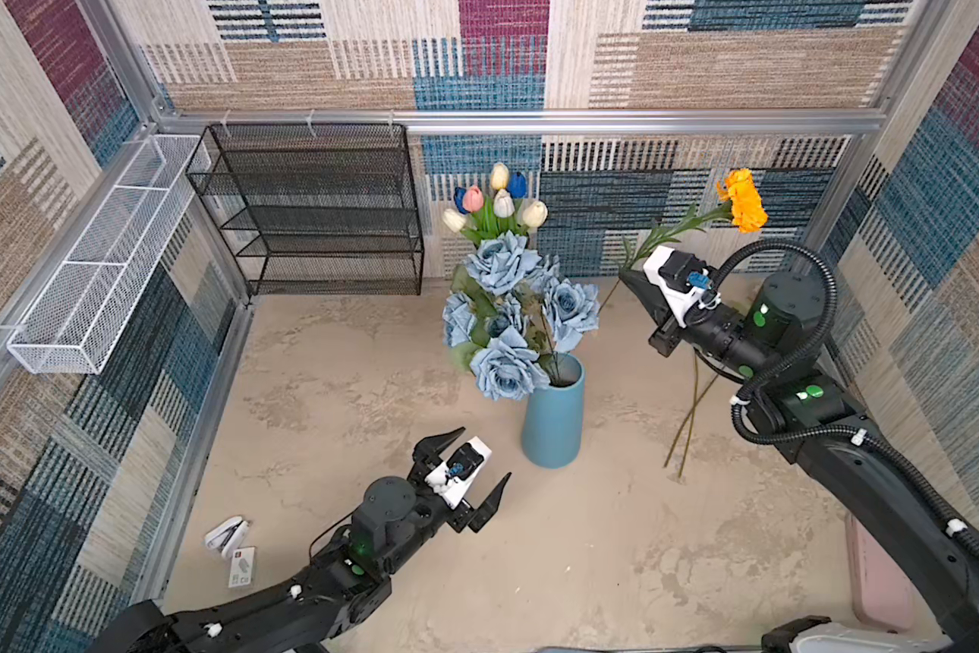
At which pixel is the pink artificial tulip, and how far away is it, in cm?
(473, 200), 93.2 cm
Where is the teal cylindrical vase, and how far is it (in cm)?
(553, 415), 83.7 cm
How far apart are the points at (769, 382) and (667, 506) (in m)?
0.419
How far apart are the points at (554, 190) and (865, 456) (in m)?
0.758
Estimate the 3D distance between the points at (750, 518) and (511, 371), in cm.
51.2
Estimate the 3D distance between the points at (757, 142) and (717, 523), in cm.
67.6
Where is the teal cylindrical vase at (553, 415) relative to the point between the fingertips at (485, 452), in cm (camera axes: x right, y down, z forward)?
9.9, -4.8, 2.6
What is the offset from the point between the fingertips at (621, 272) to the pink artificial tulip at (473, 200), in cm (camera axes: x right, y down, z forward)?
-19.0, -14.3, 23.3
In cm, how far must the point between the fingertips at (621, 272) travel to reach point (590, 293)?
5.6
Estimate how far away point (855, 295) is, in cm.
109.1
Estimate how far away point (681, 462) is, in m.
0.972
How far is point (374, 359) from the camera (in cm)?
110.5
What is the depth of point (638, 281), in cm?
66.9
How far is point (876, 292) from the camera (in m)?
1.030
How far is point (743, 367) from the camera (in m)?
0.611
